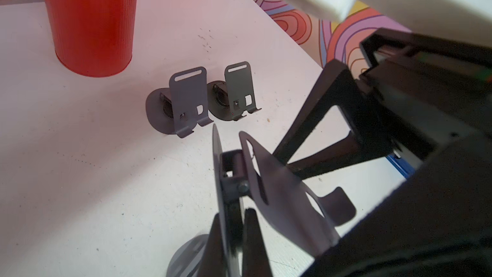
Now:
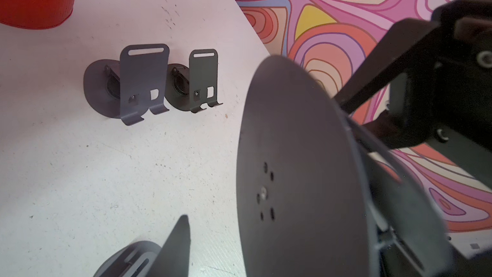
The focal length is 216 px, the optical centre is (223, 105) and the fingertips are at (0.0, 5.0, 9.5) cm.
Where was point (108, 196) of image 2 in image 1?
[174, 197]
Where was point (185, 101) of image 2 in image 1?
[227, 112]
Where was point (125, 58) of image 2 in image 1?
[172, 84]
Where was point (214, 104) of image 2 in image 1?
[253, 110]
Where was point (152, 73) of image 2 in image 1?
[196, 92]
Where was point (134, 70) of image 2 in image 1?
[181, 92]
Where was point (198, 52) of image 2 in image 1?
[231, 67]
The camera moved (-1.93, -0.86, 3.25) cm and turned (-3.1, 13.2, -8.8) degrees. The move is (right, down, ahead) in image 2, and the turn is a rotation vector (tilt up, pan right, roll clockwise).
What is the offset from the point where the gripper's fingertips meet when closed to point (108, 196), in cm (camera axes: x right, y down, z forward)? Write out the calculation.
Same point in image 1: (174, 197)
Lens distortion: small
Corrected for the turn = (174, 197) rotated by (3.1, -13.2, 8.8) degrees = (105, 178)
Shift in y = 178 - 196 = -18 px
Pixels from centre = 178 - 105 = 73 px
Depth = (focal length · move down - pixels from centre · move ahead) / shift = (216 · (-0.86) - 73 · 3.25) / (-18) = (-185.76 - 237.25) / (-18) = -423.01 / (-18) = 23.5 cm
Right of the camera ≈ -12.6 cm
Down from the camera ≈ 9.3 cm
Offset = (right, down, depth) - fingertips = (-12.6, 9.3, 23.5) - (0.0, 5.0, 9.5) = (-12.6, 4.3, 14.0) cm
Would the fingertips close on that exact spot? no
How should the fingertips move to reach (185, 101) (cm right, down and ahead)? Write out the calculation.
Same point in image 1: (227, 112)
Lens distortion: small
Corrected for the turn = (227, 112) rotated by (3.1, -13.2, 8.8) degrees = (176, 97)
Shift in x = 176 - 185 = -9 px, too small to triangulate
Estimated depth ≈ 34.8 cm
Right of the camera ≈ -6.3 cm
Down from the camera ≈ -0.6 cm
Offset = (right, down, depth) - fingertips = (-6.3, -0.6, 34.8) - (0.0, 5.0, 9.5) = (-6.3, -5.6, 25.3) cm
Would the fingertips close on that exact spot? no
